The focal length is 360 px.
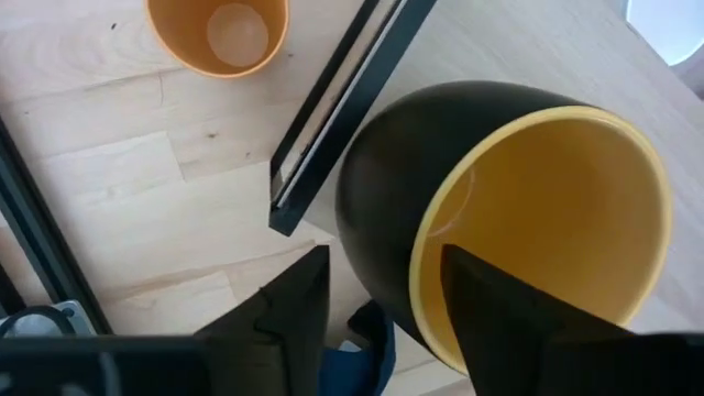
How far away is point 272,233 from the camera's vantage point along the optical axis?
346 mm

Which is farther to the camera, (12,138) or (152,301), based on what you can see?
(152,301)

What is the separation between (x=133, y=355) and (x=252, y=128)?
0.983 ft

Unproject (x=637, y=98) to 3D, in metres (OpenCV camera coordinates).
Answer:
(0.178, -0.065, 0.221)

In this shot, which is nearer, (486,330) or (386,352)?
(486,330)

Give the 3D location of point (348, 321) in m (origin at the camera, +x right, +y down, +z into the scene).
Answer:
(-0.007, 0.131, 0.386)

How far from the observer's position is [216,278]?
13.64 inches

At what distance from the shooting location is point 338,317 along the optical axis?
1.260 feet

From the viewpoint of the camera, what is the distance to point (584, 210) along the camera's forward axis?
0.131 metres

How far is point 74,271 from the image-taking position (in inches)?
12.24

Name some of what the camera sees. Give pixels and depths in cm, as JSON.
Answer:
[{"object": "small orange cup", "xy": [221, 34], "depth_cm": 29.0}]

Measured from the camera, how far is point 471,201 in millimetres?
177

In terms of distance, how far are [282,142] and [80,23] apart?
174 mm

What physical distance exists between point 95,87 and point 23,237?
13.5 cm

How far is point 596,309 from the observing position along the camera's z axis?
123mm

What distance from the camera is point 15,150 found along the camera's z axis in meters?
0.282

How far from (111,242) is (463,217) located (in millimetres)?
308

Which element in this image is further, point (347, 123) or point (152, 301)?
point (152, 301)
